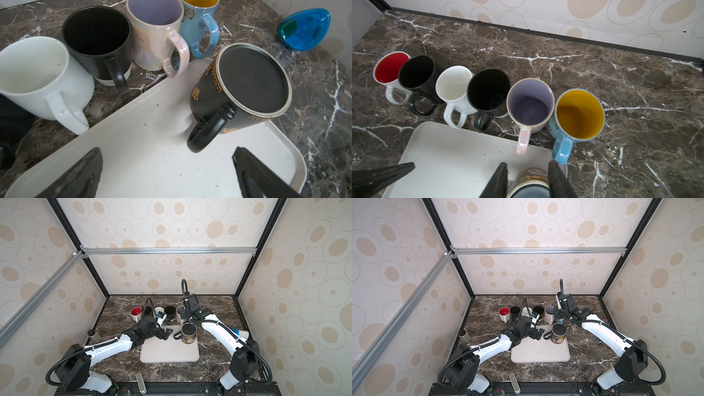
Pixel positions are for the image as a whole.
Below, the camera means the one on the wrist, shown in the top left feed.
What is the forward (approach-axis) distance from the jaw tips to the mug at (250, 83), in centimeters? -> About 8.7 cm along the axis.
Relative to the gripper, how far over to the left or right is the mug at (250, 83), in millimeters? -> Best guess: 103 mm right.
